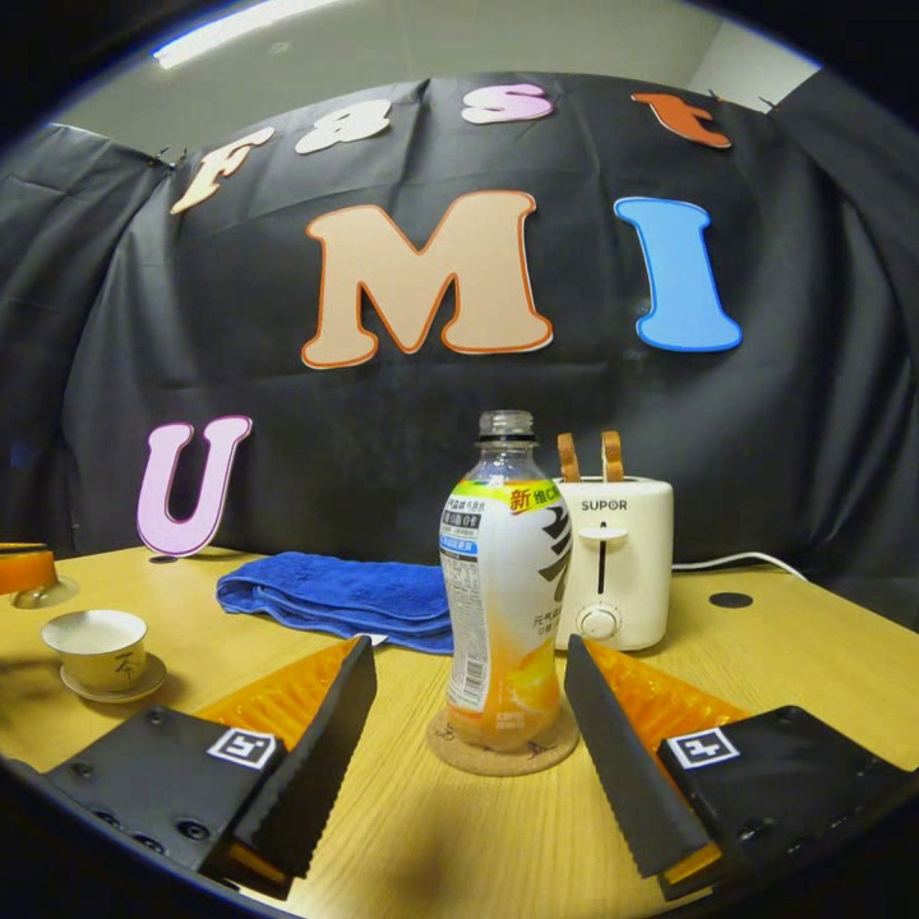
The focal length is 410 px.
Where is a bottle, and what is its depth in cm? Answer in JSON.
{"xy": [503, 531], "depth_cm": 13.8}
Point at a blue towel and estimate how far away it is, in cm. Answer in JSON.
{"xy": [343, 597], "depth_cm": 33.4}
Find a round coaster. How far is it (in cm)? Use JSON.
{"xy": [480, 761], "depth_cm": 14.7}
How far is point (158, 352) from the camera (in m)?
0.525
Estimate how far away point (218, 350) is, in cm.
55.0
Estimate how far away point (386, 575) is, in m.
0.407
